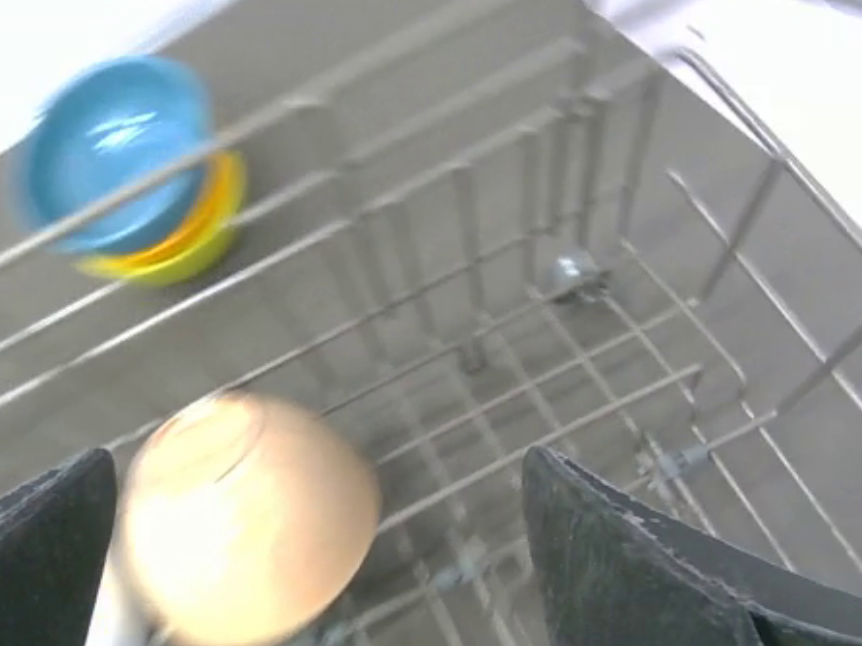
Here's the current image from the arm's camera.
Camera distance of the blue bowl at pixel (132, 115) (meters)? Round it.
Roughly 0.44m.

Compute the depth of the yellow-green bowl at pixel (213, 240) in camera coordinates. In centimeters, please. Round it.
Roughly 44cm.

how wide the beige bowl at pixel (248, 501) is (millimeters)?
Roughly 106mm.

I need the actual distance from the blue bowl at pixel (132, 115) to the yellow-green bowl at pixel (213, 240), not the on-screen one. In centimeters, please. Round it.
Roughly 9cm.

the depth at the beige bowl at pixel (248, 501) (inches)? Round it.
Roughly 12in.

